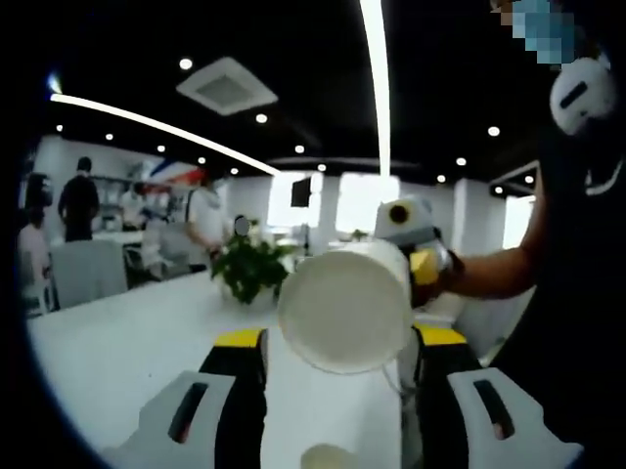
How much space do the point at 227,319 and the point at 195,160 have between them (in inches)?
224.79

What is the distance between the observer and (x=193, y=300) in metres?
0.77

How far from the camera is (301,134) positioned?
12.584 feet

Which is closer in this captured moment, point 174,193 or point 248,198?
point 174,193

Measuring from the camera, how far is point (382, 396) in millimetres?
395

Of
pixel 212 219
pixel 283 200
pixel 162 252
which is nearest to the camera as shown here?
pixel 212 219

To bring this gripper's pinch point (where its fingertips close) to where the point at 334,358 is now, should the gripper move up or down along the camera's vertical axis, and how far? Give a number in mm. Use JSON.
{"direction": "down", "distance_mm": 18}

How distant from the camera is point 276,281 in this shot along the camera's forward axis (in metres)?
0.80

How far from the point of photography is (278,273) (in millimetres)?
786

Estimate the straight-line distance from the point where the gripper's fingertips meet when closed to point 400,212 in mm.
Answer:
177

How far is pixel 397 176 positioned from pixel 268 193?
374.9 centimetres

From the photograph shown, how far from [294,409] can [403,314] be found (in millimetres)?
426

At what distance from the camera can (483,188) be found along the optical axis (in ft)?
13.23

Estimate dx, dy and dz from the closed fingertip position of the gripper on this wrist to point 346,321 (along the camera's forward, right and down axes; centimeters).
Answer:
(-2.0, 0.9, -0.8)

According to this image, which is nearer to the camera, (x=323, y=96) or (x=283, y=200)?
(x=323, y=96)

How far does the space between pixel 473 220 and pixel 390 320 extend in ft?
17.25

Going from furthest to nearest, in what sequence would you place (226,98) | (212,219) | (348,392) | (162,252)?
1. (162,252)
2. (226,98)
3. (212,219)
4. (348,392)

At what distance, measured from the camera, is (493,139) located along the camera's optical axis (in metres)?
2.46

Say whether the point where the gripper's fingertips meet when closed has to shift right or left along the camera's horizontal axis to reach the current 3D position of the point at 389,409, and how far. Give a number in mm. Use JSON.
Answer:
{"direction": "right", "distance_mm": 130}

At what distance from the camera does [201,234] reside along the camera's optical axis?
4.239 feet

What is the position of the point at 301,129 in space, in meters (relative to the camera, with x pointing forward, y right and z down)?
(3.598, -0.619, -2.150)

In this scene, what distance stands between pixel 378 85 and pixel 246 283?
2.15 m

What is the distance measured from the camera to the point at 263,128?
356.8 centimetres

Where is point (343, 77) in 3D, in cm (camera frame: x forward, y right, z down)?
(197.8, 12.3, -199.4)

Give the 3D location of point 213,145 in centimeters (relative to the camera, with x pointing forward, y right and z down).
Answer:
(333.8, -239.4, -190.5)

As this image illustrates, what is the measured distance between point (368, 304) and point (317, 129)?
4079 mm

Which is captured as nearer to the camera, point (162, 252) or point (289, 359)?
point (289, 359)
